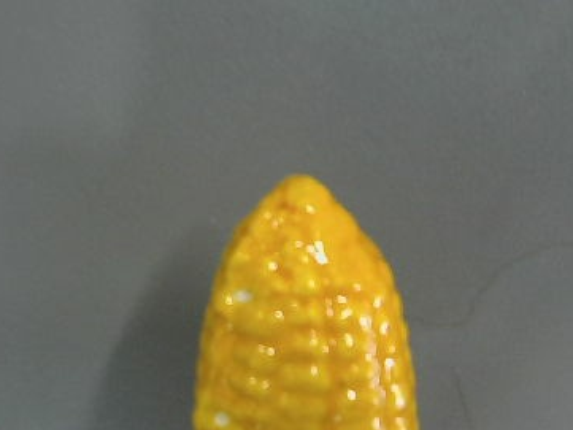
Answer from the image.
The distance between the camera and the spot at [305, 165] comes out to 0.189 m.
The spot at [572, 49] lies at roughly 0.189 m from the camera.
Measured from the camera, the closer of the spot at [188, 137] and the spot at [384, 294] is the spot at [384, 294].
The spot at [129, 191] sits 0.186 m from the camera.
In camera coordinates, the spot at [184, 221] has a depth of 0.189 m.
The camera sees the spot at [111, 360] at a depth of 0.195 m.
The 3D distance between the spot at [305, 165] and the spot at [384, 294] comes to 0.057 m.
